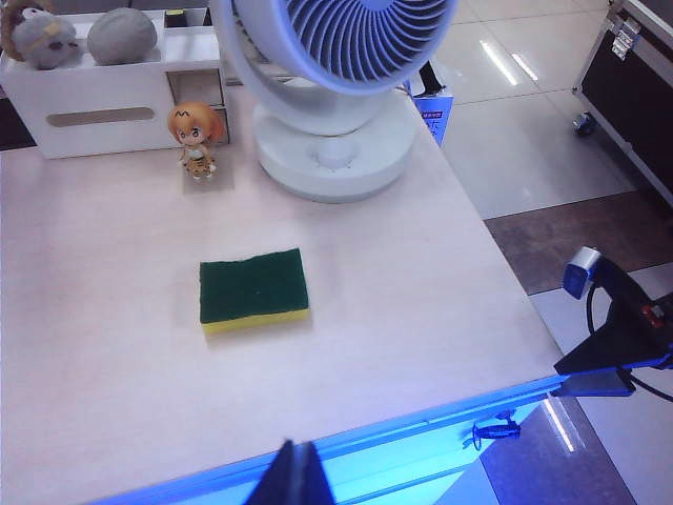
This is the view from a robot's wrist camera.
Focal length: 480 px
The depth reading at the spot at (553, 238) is 157 cm.
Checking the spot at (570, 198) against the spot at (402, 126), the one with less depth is the spot at (402, 126).
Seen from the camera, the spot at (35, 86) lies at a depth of 52 cm.
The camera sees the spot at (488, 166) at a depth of 177 cm.
